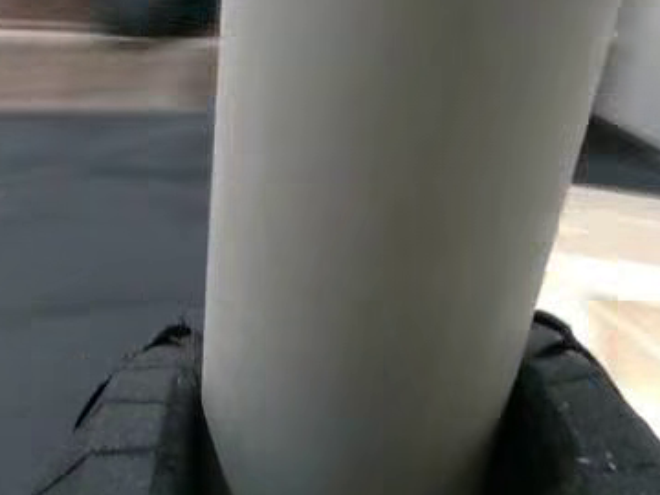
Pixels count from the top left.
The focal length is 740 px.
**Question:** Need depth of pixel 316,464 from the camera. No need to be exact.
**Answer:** Pixel 316,464 lies at roughly 7 centimeters from the camera.

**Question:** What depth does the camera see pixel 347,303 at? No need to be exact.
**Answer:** The range from the camera to pixel 347,303 is 6 centimeters.

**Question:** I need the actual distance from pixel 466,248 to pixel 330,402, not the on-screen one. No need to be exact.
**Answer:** Pixel 466,248 and pixel 330,402 sit about 2 centimeters from each other.

